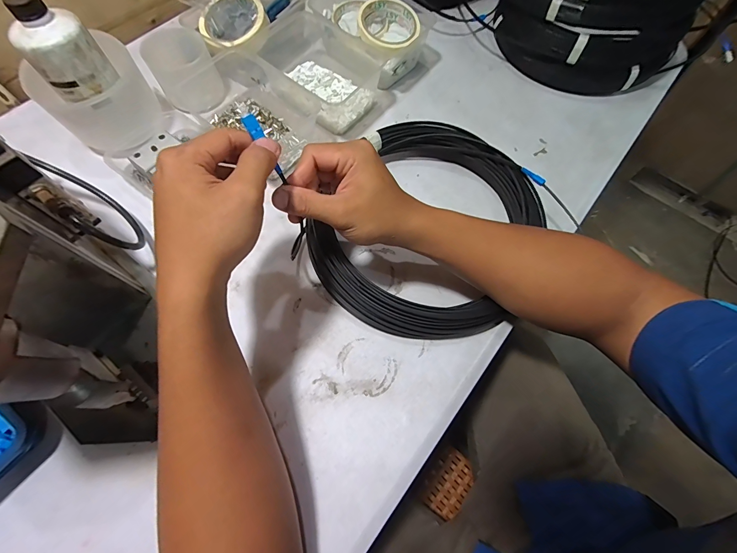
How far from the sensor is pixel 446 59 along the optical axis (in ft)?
1.812

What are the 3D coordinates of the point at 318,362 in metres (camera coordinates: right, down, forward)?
(-0.055, 0.095, 0.365)

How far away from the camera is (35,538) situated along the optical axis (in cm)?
29.8

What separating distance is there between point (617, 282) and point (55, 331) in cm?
51.5

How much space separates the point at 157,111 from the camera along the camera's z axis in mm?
478

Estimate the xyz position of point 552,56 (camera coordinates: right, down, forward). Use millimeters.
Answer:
(281, -334, 503)

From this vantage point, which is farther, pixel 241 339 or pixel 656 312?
pixel 241 339

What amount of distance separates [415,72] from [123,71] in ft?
1.379

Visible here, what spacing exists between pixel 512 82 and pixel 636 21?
0.165 metres

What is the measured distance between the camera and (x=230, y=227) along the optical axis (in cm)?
21.2

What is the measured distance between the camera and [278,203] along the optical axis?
0.911ft

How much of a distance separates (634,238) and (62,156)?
68.53 inches

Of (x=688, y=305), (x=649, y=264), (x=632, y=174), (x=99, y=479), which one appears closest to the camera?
(x=688, y=305)

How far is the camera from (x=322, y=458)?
0.326 m

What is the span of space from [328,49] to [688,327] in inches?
23.73

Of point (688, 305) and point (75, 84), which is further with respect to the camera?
point (75, 84)

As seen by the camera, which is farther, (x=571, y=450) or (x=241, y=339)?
(x=571, y=450)

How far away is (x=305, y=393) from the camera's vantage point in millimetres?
352

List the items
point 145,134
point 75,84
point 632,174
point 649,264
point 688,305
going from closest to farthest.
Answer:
1. point 688,305
2. point 75,84
3. point 145,134
4. point 649,264
5. point 632,174

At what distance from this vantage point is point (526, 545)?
0.374 m

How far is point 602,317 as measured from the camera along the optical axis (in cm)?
31.0

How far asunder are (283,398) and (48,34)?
0.455 m

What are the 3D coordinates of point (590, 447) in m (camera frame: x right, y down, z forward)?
(0.292, 0.224, 0.434)
